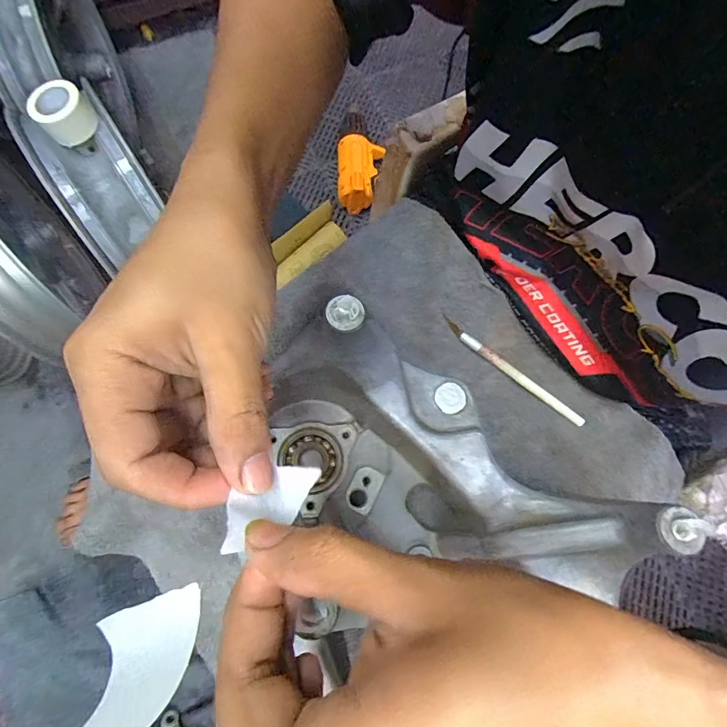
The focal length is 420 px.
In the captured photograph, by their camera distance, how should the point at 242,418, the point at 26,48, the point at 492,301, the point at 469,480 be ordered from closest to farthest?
1. the point at 242,418
2. the point at 469,480
3. the point at 492,301
4. the point at 26,48

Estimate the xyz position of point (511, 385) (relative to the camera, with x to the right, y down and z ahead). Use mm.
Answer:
(124, 19, 347)

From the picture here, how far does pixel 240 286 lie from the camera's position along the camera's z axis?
15.7 cm

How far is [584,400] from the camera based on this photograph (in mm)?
335

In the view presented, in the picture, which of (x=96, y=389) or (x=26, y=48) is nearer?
(x=96, y=389)

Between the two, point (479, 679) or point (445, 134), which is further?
point (445, 134)

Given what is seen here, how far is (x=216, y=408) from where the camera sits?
0.153 meters

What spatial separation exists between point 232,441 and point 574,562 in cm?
20.5

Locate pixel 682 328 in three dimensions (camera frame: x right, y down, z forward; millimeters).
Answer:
(195, -21, 254)

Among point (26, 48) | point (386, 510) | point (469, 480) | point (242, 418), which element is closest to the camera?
point (242, 418)

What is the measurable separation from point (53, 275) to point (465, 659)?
78.8 centimetres

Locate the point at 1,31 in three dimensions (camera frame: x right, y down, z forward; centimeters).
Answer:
(-52.1, -47.8, 59.9)

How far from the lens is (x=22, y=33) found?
61.1 cm

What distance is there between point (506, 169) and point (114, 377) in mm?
255

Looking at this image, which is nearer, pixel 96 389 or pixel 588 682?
pixel 588 682

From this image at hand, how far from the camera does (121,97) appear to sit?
841 millimetres

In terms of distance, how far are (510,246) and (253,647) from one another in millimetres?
300

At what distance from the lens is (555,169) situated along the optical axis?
263 mm

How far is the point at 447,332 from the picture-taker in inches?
13.85

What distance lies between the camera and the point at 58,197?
0.506 metres

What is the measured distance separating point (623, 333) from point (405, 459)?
0.180 m

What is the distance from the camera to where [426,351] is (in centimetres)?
34.9

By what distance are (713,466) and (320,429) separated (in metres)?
0.314
